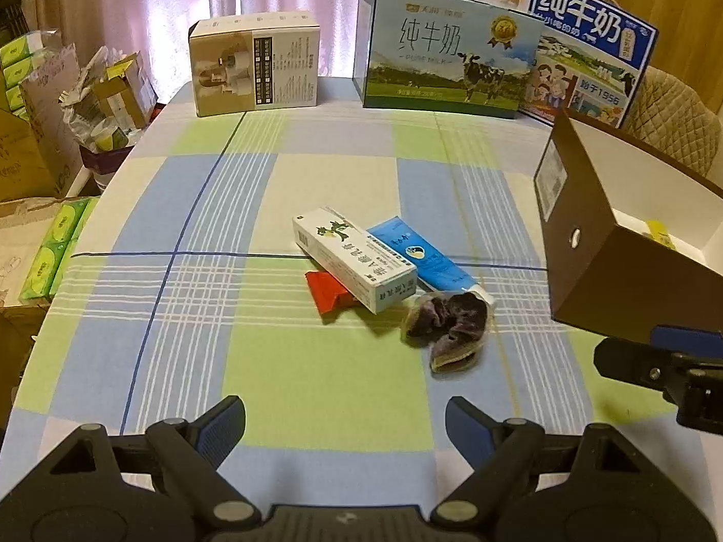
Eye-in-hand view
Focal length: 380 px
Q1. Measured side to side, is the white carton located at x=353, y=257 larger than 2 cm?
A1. yes

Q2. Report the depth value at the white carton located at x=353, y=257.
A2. 28.0 cm

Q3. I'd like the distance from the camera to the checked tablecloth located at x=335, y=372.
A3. 27.8 cm

